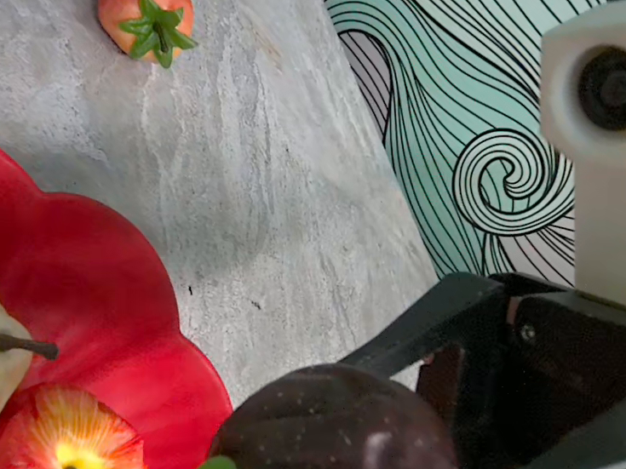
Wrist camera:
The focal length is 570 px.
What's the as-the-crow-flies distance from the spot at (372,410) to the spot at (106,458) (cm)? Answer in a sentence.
They're about 13 cm apart.
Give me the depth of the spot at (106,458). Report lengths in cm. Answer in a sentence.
The spot at (106,458) sits about 20 cm away.
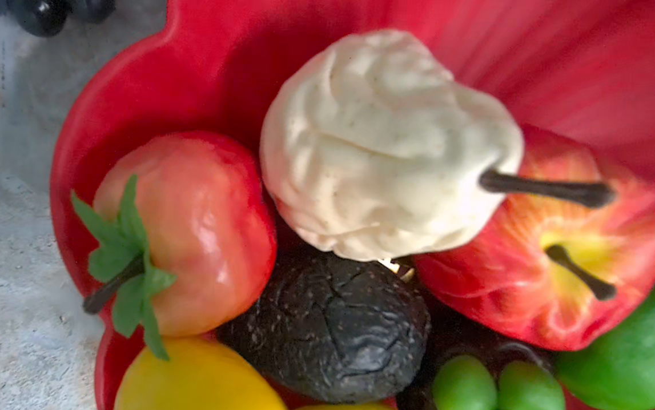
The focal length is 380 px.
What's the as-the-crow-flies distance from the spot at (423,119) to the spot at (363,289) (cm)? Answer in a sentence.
They're about 6 cm apart.
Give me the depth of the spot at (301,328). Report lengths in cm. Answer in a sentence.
The spot at (301,328) sits about 13 cm away.
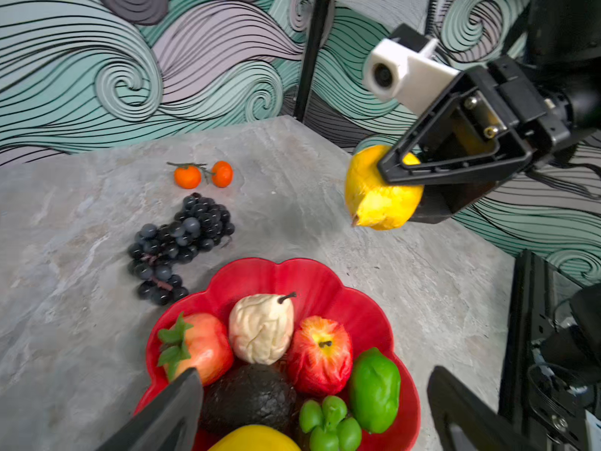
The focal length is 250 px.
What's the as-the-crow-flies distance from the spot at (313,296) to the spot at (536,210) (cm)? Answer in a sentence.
They're about 56 cm apart.
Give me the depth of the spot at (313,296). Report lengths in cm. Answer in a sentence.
The spot at (313,296) sits about 33 cm away.
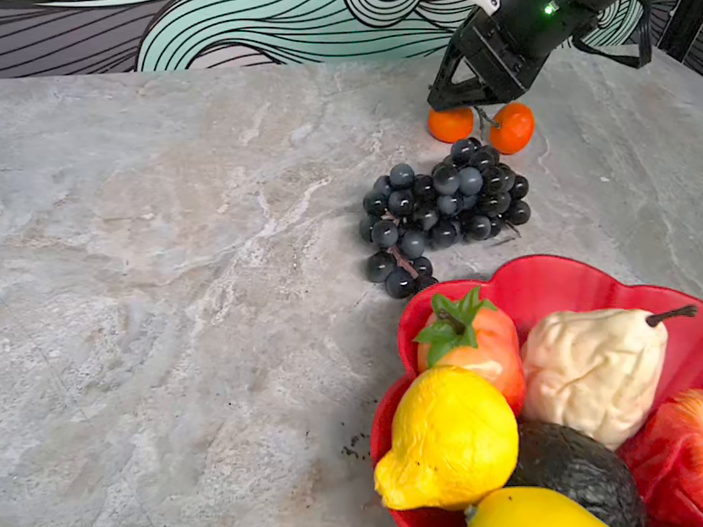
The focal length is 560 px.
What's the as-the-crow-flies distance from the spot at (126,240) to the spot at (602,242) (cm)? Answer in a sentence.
They're about 36 cm apart.
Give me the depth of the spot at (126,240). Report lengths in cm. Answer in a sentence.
The spot at (126,240) sits about 38 cm away.
